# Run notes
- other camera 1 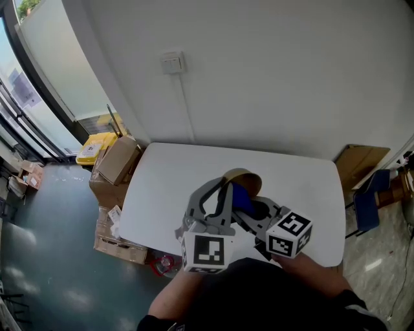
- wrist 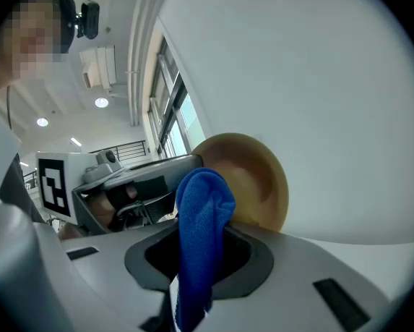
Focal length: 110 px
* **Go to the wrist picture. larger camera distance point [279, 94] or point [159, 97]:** point [159, 97]
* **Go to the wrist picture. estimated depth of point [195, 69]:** 77.1cm
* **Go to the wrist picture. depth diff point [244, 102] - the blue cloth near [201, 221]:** 46.1cm
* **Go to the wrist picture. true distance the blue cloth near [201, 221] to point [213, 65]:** 92.7cm
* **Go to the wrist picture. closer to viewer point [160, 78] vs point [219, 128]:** point [219, 128]
